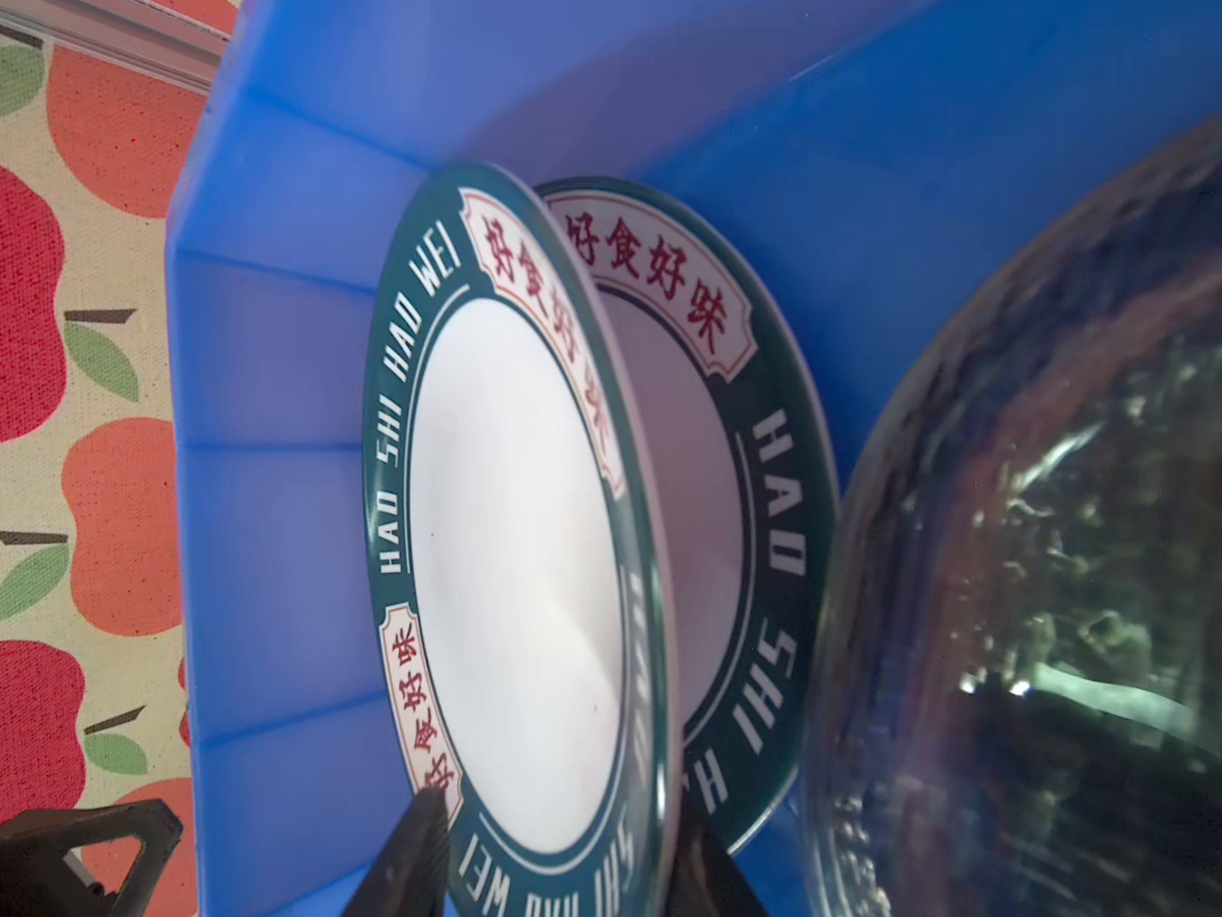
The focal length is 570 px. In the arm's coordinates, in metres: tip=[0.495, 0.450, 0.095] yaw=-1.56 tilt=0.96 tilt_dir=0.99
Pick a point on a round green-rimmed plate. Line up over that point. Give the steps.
Round green-rimmed plate: at (518, 588)
Going straight down, the gripper lands at: (708, 738)
Gap right in the picture ≈ -0.044 m
Gap up in the picture ≈ 0.027 m
Picture right, in the arm's axes = (cos(yaw), sin(yaw)) = (cos(-1.56), sin(-1.56)) = (0.011, -1.000)
Picture up, in the arm's axes = (-sin(yaw), cos(yaw)) = (1.000, 0.011)
Move = gap right × picture right + gap up × picture up = -0.044 × (0.011, -1.000) + 0.027 × (1.000, 0.011) = (0.027, 0.044) m
Goal = tip + move = (0.495, 0.450) + (0.027, 0.044) = (0.522, 0.494) m
Distance to move = √(0.027² + 0.044²) = 0.052 m
Lined up before the move (within 0.02 m)? 0.052 ≥ 0.02, so no
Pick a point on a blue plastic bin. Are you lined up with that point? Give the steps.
Blue plastic bin: at (899, 168)
Going straight down, the gripper lands at: (708, 738)
Gap right in the picture ≈ 0.034 m
Gap up in the picture ≈ 0.108 m
Picture right, in the arm's axes = (cos(yaw), sin(yaw)) = (cos(-1.56), sin(-1.56)) = (0.011, -1.000)
Picture up, in the arm's axes = (-sin(yaw), cos(yaw)) = (1.000, 0.011)
Move = gap right × picture right + gap up × picture up = 0.034 × (0.011, -1.000) + 0.108 × (1.000, 0.011) = (0.108, -0.033) m
Goal = tip + move = (0.495, 0.450) + (0.108, -0.033) = (0.603, 0.417) m
Distance to move = √(0.108² + (-0.033)²) = 0.113 m
Lined up (within 0.02 m)? 0.113 ≥ 0.02, so no
